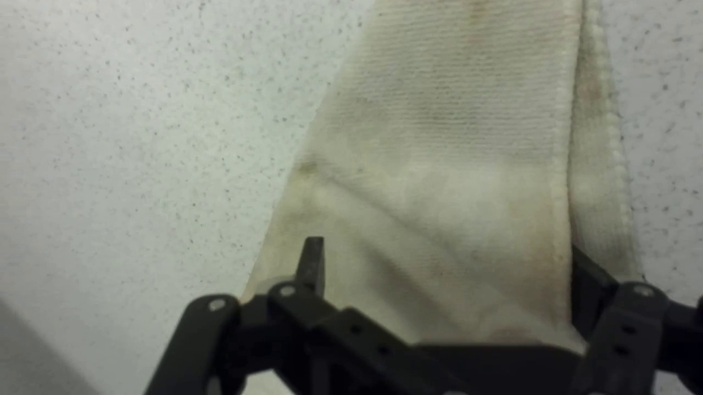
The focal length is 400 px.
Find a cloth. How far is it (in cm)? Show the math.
Location: (459, 173)
Opposite edges: (296, 161), (626, 177)
Size in pixels = √((626 − 296)² + (177 − 161)²) = 330 px
True size ≈ 13.5 cm
Distance from the camera = focal length × true size / size in pixels = 400 × 13.5 / 330 = 16.4 cm
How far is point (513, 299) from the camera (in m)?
0.171
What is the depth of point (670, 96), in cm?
13.5
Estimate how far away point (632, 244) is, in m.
0.151
